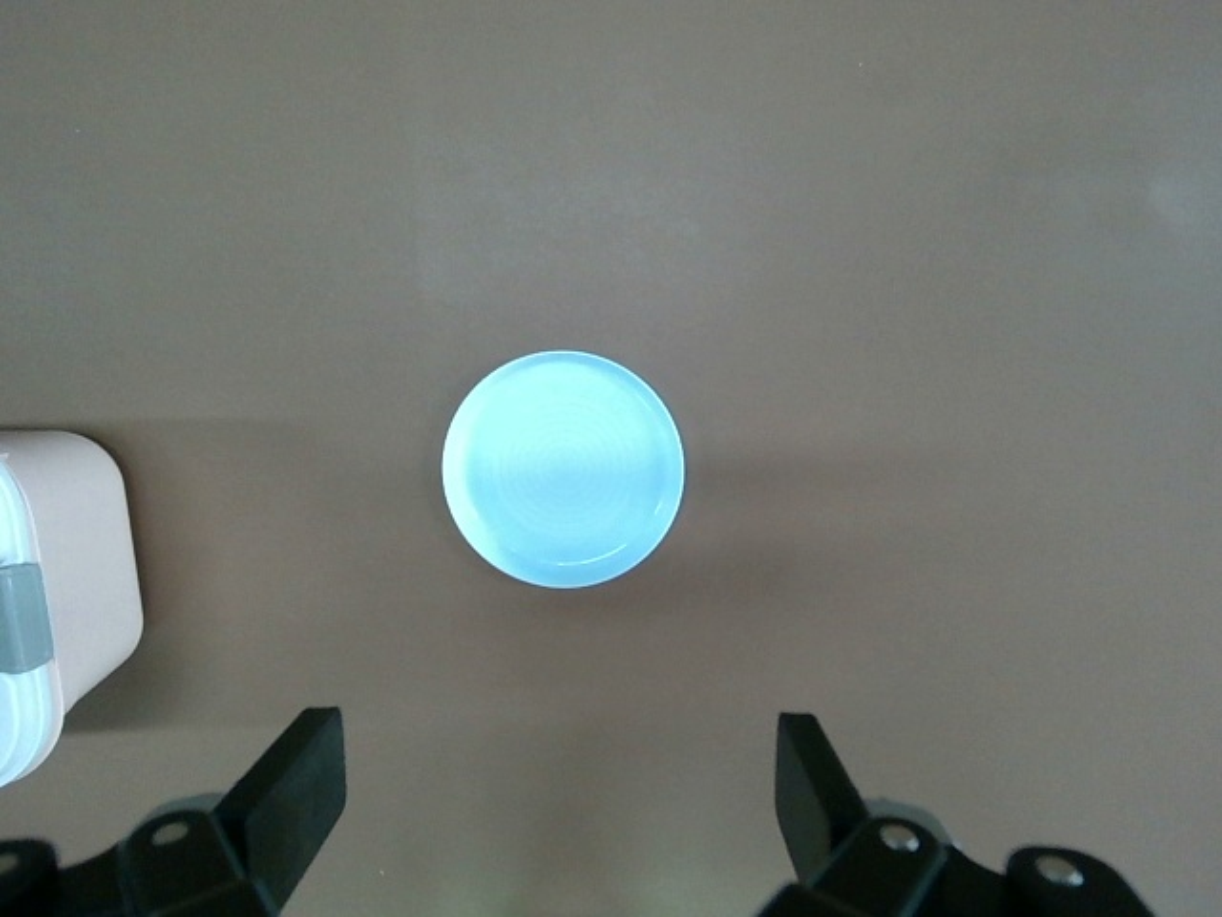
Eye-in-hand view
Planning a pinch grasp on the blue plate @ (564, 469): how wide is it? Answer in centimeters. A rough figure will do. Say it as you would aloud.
nineteen centimetres
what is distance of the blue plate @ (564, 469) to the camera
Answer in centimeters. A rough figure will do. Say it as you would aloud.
fifty-eight centimetres
